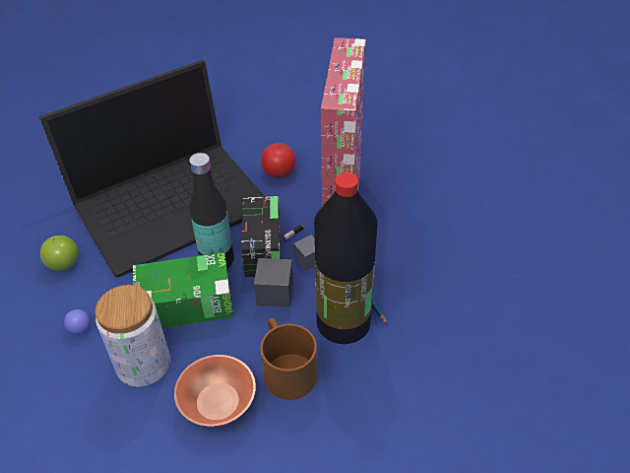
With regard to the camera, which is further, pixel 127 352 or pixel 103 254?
pixel 103 254

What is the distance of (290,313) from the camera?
1.162 meters

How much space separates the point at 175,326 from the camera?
3.767 feet

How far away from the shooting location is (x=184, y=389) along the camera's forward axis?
104.3 cm

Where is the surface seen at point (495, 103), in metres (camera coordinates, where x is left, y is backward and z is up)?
(-0.395, -1.543, 0.290)

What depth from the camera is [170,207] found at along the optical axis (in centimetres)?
131.9

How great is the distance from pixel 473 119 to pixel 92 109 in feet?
2.556

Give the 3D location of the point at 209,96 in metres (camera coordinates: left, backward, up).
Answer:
(0.204, -1.362, 0.271)

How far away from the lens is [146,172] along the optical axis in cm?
137.9

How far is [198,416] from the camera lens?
1027 millimetres

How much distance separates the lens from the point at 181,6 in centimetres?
185.4

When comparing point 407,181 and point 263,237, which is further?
point 407,181

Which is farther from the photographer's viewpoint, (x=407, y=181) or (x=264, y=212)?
(x=407, y=181)

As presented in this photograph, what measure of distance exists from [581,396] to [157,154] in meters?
0.868

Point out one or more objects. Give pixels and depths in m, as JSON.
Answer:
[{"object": "jar", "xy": [133, 335], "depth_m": 0.977}]

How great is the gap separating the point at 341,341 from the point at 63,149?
1.977ft

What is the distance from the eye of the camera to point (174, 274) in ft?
3.731

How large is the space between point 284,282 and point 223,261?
0.353 ft
